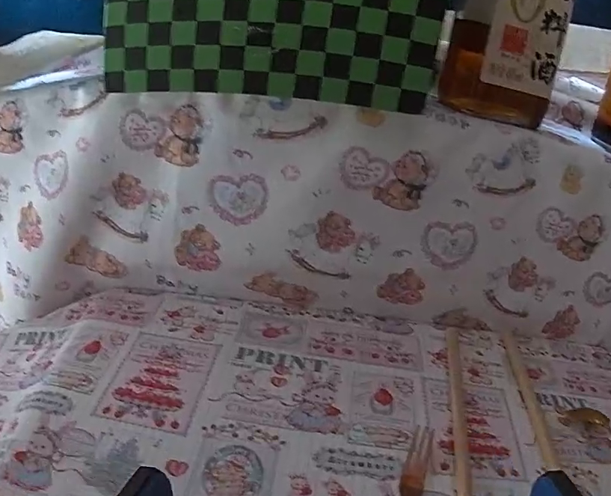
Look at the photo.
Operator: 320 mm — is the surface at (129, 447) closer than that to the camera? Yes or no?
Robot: Yes.
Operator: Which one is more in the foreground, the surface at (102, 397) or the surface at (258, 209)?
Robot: The surface at (102, 397).
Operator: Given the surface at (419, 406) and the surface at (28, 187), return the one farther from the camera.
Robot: The surface at (28, 187).
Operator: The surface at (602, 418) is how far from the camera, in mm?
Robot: 235 mm.
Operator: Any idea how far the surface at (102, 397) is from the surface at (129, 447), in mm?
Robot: 39 mm.
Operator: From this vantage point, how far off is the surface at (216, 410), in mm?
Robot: 222 mm.
